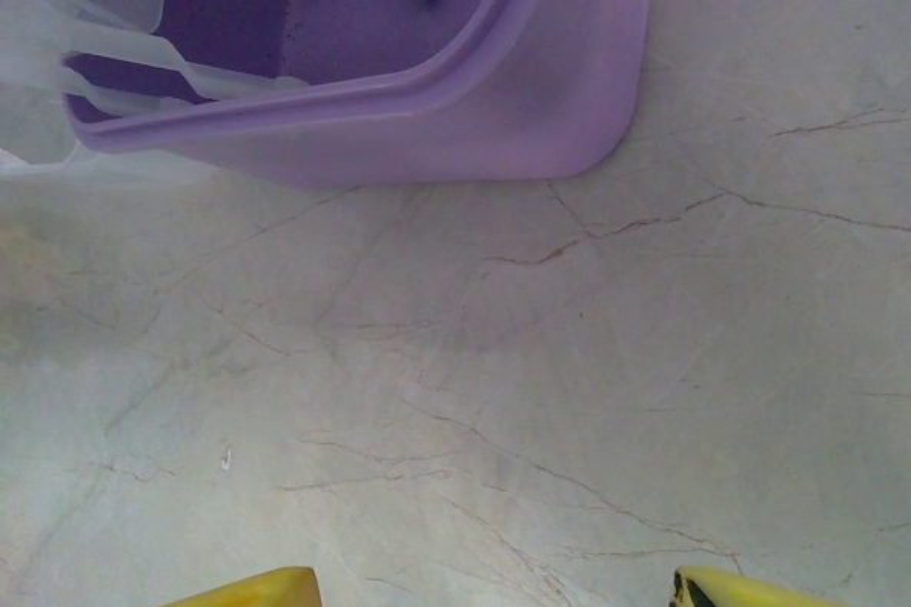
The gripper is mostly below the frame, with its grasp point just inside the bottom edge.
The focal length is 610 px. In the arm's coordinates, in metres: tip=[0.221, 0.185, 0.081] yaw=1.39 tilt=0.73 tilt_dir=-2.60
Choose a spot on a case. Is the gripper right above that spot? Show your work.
Case: pixel (461, 123)
Spot straight below the gripper: (636, 524)
Offset right in the picture: about -0.013 m
Offset up in the picture: about 0.085 m
Picture right, in the arm's axes = (cos(yaw), sin(yaw)) = (cos(1.39), sin(1.39)) = (0.180, 0.984)
Picture up, in the arm's axes = (-sin(yaw), cos(yaw)) = (-0.984, 0.180)
Move = offset right * picture right + offset up * picture up = -0.013 * (0.180, 0.984) + 0.085 * (-0.984, 0.180) = (-0.086, 0.003) m
Target = tip + move = (0.221, 0.185) + (-0.086, 0.003) = (0.135, 0.188) m
Distance to move = sqrt((-0.086)^2 + 0.003^2) = 0.086 m
Lined up (within 0.02 m)? 0.086 >= 0.02, so no
